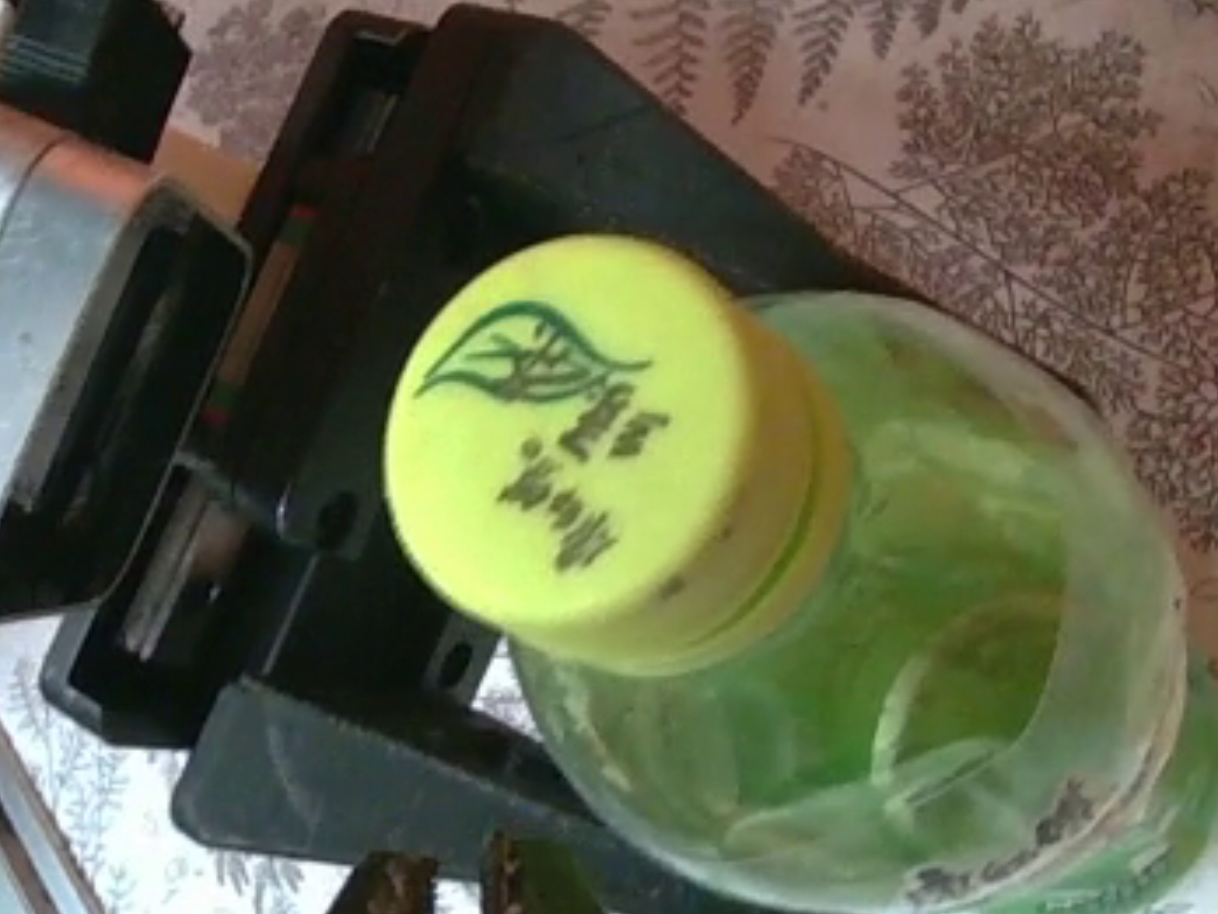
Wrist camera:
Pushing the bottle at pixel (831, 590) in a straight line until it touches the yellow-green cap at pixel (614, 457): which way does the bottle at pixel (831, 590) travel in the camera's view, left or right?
left
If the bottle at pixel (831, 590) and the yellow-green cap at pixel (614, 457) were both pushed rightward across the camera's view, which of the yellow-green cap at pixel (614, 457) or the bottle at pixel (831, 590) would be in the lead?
the bottle
